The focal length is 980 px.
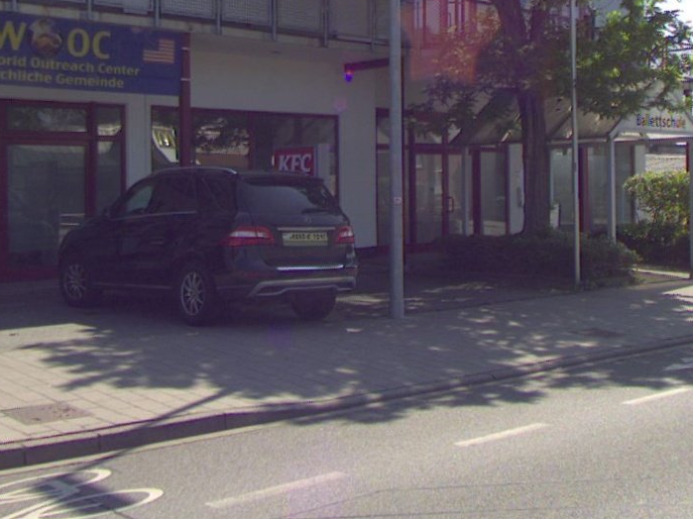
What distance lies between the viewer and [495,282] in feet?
53.6

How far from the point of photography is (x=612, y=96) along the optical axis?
1695cm

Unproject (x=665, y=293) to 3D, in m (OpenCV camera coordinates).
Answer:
(4.77, 0.48, 14.98)

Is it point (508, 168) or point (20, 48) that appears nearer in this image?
point (20, 48)

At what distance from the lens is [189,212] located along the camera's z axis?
11.1m

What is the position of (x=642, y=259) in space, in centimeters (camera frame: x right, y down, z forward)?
(489, -1, 1649)

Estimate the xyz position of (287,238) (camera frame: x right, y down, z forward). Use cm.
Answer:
(-66, -23, 1076)

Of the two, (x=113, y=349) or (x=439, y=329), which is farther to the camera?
(x=439, y=329)

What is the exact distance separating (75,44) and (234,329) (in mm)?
5568

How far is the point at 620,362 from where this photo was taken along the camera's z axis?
9921 millimetres

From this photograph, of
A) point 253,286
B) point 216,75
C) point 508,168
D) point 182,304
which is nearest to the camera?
point 253,286

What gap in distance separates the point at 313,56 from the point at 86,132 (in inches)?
192

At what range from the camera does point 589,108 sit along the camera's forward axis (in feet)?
51.7

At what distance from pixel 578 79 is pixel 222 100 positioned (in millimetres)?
6236

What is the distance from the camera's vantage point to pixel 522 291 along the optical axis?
597 inches

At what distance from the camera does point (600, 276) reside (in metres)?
15.9

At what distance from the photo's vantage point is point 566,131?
1749 centimetres

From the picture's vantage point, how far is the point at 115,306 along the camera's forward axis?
13.1 m

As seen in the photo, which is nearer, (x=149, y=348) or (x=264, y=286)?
(x=149, y=348)

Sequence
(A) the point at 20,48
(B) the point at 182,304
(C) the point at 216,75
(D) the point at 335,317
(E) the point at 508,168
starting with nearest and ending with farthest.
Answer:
1. (B) the point at 182,304
2. (D) the point at 335,317
3. (A) the point at 20,48
4. (C) the point at 216,75
5. (E) the point at 508,168

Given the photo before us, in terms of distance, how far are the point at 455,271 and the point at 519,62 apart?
148 inches

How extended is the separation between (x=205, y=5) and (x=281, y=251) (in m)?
5.99

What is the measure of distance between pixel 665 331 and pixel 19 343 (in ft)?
23.8
